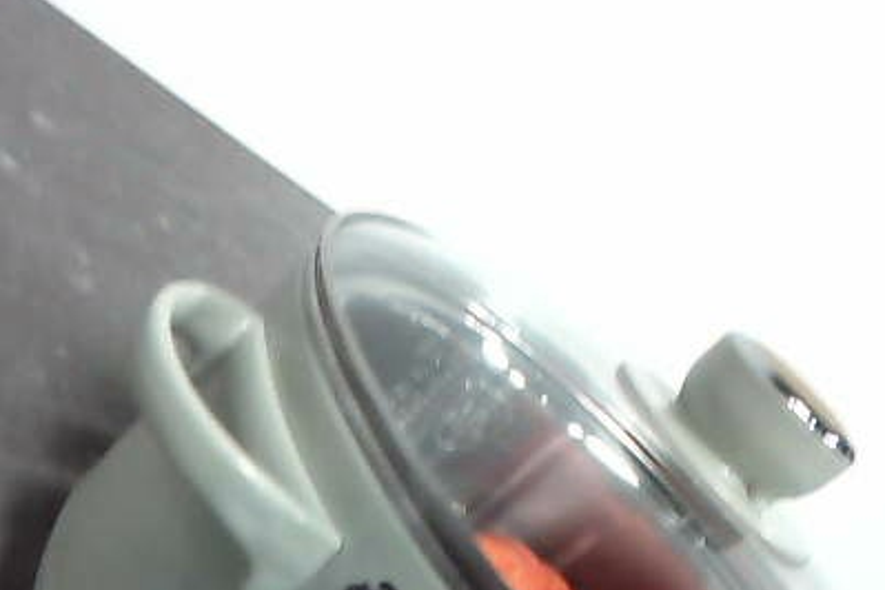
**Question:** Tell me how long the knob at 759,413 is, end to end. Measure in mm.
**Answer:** 46 mm

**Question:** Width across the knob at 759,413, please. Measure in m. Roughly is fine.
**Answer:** 0.03 m

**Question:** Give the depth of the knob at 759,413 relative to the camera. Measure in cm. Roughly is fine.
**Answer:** 26 cm

